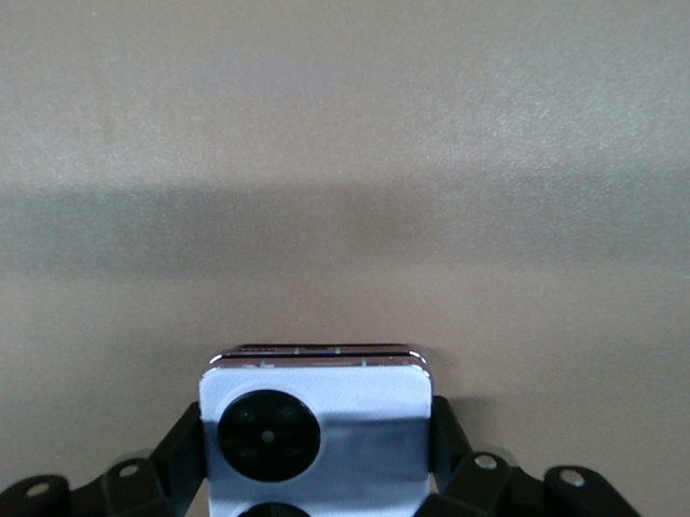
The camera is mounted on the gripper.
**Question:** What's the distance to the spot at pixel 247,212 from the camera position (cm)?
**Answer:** About 13.8 cm from the camera.

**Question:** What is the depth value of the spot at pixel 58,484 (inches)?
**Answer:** Looks like 4.0 in.

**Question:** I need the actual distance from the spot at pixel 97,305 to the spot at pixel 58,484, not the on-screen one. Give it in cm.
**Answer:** Around 6.3 cm.

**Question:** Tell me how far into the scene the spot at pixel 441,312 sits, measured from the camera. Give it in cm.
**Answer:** 14.0 cm.

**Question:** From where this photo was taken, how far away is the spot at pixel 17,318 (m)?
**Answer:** Roughly 0.149 m.

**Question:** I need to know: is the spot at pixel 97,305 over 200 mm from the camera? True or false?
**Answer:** false

